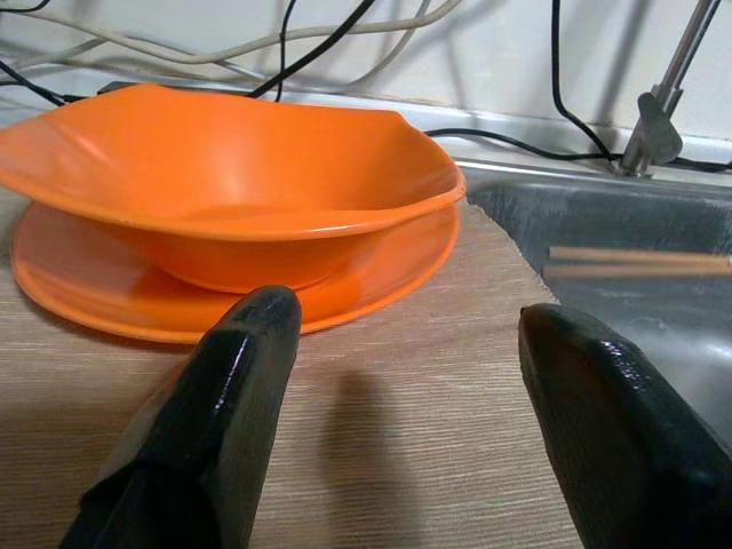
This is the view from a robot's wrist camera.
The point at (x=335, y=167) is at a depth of 269mm.
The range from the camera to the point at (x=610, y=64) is 491mm.
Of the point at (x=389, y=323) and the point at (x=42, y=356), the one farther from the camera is the point at (x=389, y=323).
